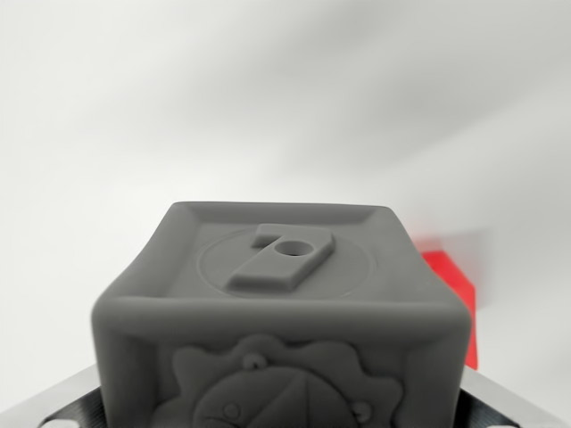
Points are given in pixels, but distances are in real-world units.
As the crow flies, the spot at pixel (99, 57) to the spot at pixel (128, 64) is 16 mm.
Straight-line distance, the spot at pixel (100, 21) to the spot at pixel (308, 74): 119 mm.
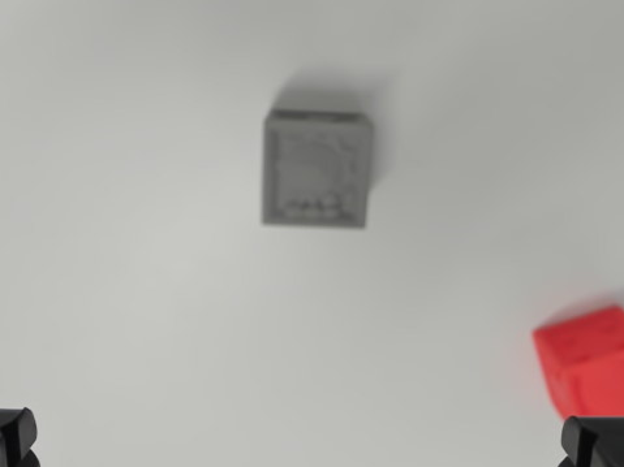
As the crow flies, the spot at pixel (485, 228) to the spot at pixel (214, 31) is 191 mm.
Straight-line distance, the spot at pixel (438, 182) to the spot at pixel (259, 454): 213 mm.
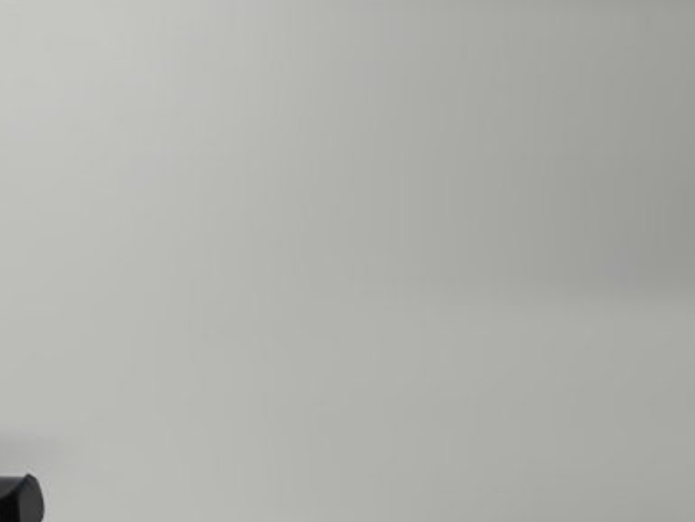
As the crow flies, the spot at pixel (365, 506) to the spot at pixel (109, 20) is 240 mm.
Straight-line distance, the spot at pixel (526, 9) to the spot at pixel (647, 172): 84 mm.
